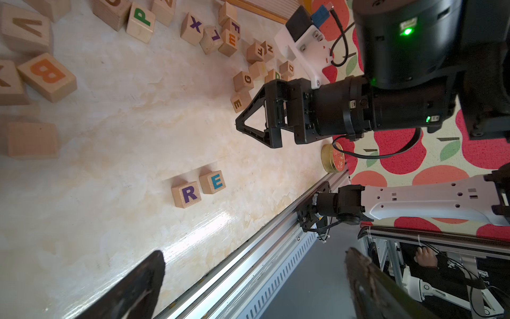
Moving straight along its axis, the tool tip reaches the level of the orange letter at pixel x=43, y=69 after 132 mm.
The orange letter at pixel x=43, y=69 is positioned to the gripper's left.
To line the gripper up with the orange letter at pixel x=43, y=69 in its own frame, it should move 207 mm to the left and 80 mm up.
